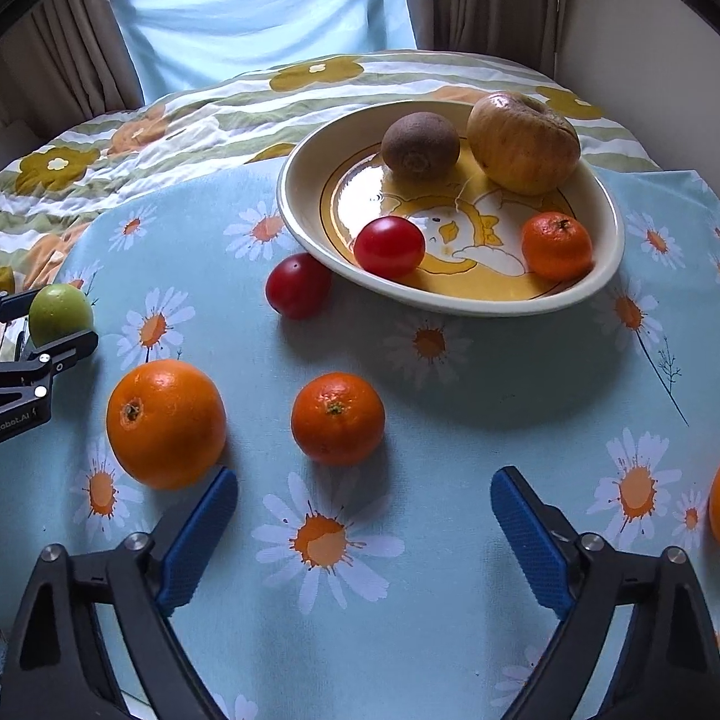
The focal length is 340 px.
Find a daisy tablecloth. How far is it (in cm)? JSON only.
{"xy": [472, 388], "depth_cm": 14.8}
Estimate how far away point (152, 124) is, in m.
0.67
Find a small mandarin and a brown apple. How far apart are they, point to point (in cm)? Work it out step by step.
Small mandarin: at (337, 417), depth ≈ 11.9 cm
Brown apple: at (524, 143), depth ≈ 13.3 cm
Offset across the image ≈ 16.9 cm
Depth offset = 13.3 - 11.9 = 1.4 cm
Straight-line distance = sqrt(offset across the image^2 + depth offset^2) = sqrt(16.9^2 + 1.4^2) = 17.0 cm
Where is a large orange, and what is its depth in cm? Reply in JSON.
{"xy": [165, 424], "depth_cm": 11.3}
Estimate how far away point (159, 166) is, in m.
0.58
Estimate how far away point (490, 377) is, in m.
0.15
